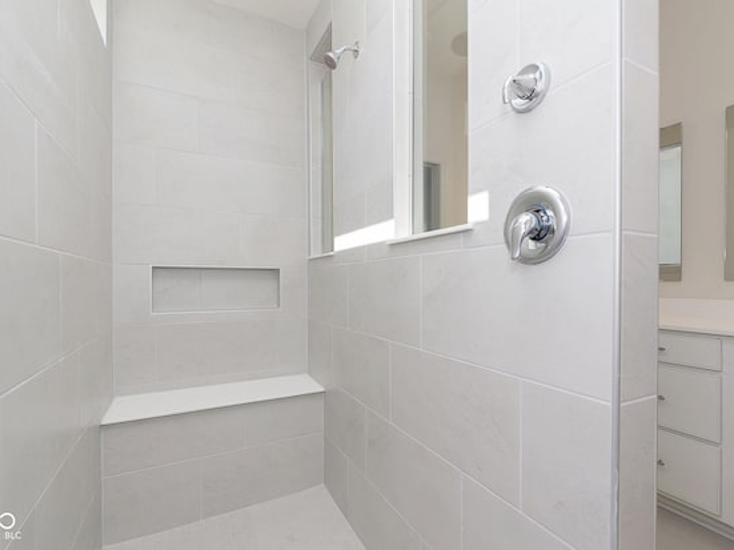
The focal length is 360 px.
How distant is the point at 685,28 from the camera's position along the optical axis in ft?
3.82

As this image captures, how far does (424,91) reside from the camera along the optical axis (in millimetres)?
1296

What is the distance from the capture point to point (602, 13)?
616mm

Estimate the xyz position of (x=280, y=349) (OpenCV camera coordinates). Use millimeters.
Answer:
(-516, 453, 2217)

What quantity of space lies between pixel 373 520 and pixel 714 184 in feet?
6.08

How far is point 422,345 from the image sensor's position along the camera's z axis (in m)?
1.13

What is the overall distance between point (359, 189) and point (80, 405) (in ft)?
4.21

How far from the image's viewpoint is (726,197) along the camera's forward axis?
4.17 feet

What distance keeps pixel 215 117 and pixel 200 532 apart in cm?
208

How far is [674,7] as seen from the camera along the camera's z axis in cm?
118

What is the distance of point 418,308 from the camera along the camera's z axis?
1148 millimetres

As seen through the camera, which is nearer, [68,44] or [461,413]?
[461,413]

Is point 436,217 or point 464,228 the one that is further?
point 436,217

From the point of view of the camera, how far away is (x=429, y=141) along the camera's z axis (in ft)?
4.15

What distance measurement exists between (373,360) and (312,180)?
4.29 feet

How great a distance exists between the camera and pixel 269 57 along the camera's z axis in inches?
86.7

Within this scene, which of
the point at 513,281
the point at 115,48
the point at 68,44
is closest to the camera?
the point at 513,281

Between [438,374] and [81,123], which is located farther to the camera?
[81,123]

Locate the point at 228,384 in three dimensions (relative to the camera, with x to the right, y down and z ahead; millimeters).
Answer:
(-778, 621, 2091)

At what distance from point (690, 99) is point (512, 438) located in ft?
4.73

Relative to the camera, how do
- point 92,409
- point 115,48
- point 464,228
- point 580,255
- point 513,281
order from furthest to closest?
point 115,48 > point 92,409 > point 464,228 > point 513,281 > point 580,255

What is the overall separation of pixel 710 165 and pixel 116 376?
2.78 meters

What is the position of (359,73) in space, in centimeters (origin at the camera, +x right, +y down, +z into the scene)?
(-3, -89, 159)
